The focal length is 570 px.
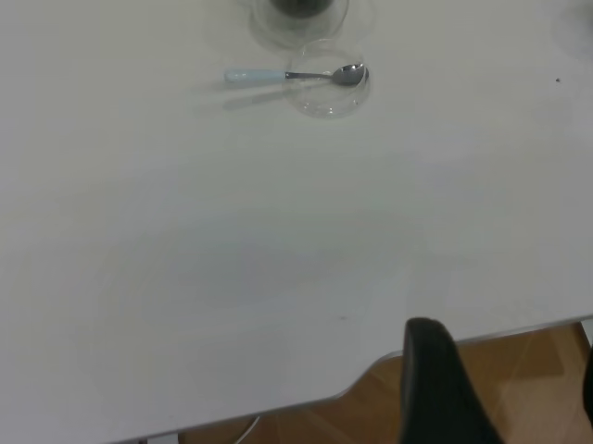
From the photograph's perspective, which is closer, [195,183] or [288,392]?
[288,392]

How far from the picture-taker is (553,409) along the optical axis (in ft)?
4.484

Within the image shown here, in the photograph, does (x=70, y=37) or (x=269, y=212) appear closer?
(x=269, y=212)

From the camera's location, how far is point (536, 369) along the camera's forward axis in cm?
140.5

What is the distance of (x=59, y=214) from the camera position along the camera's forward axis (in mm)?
523

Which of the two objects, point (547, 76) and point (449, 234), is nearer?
point (449, 234)

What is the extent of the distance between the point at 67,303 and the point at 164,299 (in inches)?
3.21

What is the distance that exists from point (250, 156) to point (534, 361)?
44.66 inches

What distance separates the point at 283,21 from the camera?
62.1cm

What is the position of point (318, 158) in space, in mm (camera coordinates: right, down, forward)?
(15, -69, 553)

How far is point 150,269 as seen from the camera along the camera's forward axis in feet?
1.650

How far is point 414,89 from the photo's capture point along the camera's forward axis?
59.0 cm

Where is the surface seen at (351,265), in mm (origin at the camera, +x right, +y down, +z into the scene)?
(44, 33, 509)

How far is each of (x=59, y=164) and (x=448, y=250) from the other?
1.225 ft

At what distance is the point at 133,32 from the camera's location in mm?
610

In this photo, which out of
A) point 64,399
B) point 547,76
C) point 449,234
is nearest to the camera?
point 64,399

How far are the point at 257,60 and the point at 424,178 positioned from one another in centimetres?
21.6

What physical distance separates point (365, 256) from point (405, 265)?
3.6 cm

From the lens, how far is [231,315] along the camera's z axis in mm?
488

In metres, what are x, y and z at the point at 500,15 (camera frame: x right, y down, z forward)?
(0.219, -0.237, 0.634)

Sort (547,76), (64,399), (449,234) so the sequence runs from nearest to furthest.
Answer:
(64,399) → (449,234) → (547,76)

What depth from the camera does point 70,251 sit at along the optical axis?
0.509 metres

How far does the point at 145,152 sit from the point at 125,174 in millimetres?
30
